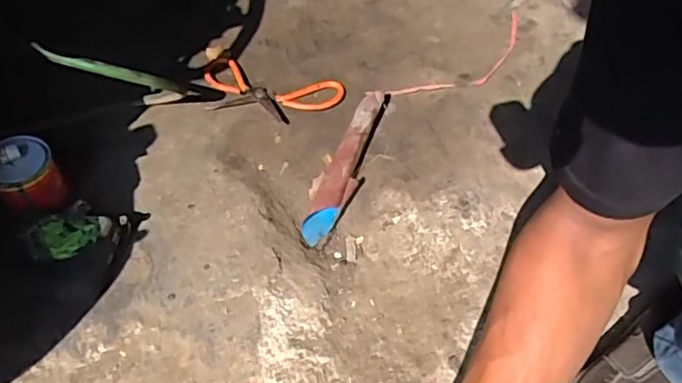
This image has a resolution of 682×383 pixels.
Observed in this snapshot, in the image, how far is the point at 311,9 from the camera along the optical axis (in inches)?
37.99

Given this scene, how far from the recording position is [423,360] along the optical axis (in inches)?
23.41

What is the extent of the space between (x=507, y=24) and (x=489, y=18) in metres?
0.033

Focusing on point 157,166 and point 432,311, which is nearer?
point 432,311

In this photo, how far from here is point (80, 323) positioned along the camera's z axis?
1.978 ft

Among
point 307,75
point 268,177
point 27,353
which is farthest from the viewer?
point 307,75

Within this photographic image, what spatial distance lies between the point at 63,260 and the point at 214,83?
343mm

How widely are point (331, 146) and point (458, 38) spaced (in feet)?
0.982

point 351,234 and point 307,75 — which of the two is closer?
point 351,234

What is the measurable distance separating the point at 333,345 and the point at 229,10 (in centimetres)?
61.9

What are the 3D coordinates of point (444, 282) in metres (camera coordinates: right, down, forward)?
(0.117, 0.102, 0.655)

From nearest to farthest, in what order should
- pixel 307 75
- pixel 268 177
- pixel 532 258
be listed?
pixel 532 258
pixel 268 177
pixel 307 75

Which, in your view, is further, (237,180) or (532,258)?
(237,180)

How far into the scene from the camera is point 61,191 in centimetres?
67.9

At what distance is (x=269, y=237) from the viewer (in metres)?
0.677

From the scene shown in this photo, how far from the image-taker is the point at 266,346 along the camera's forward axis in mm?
596

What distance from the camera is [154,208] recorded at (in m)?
0.701

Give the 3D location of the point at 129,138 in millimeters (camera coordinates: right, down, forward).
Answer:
(-285, -71, 786)

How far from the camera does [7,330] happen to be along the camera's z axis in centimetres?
59.2

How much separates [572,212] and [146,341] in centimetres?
43.9

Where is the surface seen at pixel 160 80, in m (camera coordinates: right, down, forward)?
(-0.212, -0.131, 0.686)

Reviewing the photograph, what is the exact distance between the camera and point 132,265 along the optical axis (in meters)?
0.646

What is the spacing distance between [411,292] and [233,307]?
196 mm
